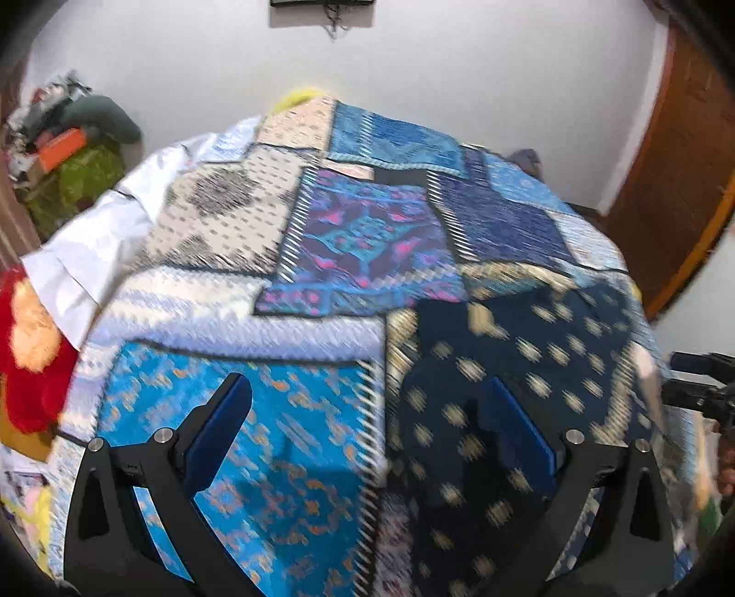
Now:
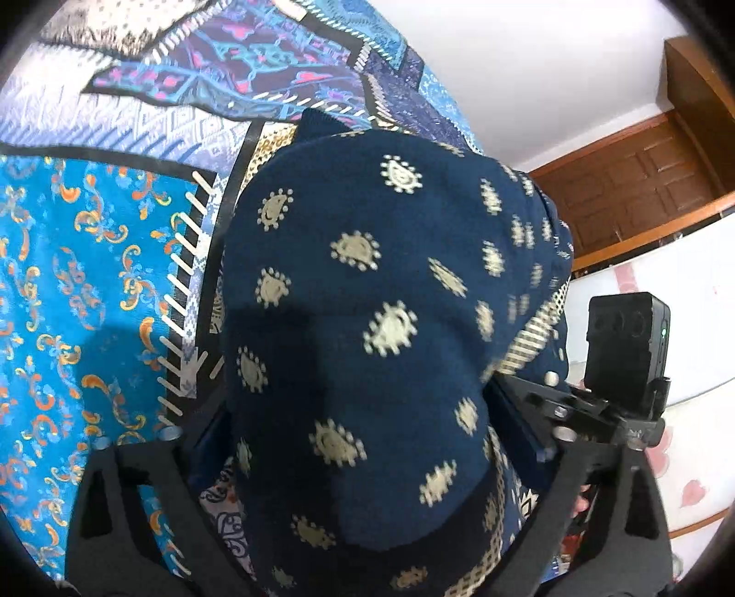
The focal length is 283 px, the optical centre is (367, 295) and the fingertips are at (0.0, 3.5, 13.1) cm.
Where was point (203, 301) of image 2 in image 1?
[385, 431]
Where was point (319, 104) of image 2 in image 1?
[421, 277]
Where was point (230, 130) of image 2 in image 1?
[372, 330]
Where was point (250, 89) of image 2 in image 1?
[369, 282]
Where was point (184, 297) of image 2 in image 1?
[373, 432]
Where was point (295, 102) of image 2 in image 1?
[404, 283]
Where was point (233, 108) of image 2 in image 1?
[366, 306]
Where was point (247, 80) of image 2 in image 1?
[364, 275]
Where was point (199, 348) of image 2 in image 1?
[387, 458]
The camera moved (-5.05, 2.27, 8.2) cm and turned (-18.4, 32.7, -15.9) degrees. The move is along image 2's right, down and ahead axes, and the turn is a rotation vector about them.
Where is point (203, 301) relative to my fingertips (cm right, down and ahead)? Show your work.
In image 1: (385, 431)
Lens distortion: too large to triangulate
Depth: about 11.7 cm
Right of the camera: about -7.7 cm
Down from the camera: about 0.3 cm
From the fingertips = (right, down, depth) - fingertips = (-7.7, 0.3, 11.7) - (0.0, 3.5, 13.1) = (-7.7, -3.2, -1.4) cm
Between the fingers? no
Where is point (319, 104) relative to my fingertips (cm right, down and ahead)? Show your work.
In image 1: (421, 277)
Lens distortion: too large to triangulate
Depth: about 16.1 cm
Right of the camera: about -3.3 cm
Down from the camera: about -13.2 cm
From the fingertips = (right, down, depth) - fingertips = (-3.3, -13.2, 16.1) - (0.0, 3.5, 13.1) = (-3.3, -16.7, 3.0) cm
Between the fingers? no
